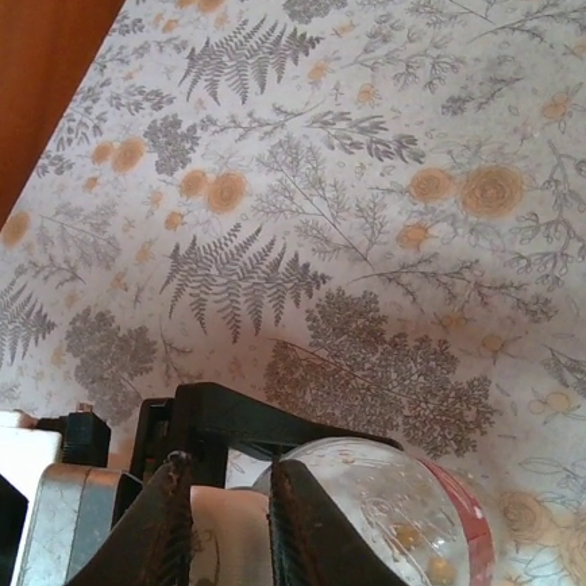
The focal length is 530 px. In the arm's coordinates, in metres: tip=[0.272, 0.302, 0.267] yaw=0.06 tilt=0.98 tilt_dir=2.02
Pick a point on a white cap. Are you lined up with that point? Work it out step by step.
White cap: pixel (227, 566)
Where the gripper would land, going straight down: (387, 509)
Error right in the picture ≈ -0.008 m
Error up in the picture ≈ -0.014 m
Picture right, in the arm's axes = (cos(yaw), sin(yaw)) = (cos(0.06), sin(0.06)) = (0.998, 0.060)
Picture up, in the arm's axes = (-sin(yaw), cos(yaw)) = (-0.060, 0.998)
Move = error right × picture right + error up × picture up = -0.008 × (0.998, 0.060) + (-0.014) × (-0.060, 0.998) = (-0.007, -0.014) m
Target = tip + move = (0.272, 0.302) + (-0.007, -0.014) = (0.265, 0.288) m
Length of the move = √((-0.007)² + (-0.014)²) = 0.016 m
Lined up (within 0.02 m)? 0.016 < 0.02, so yes
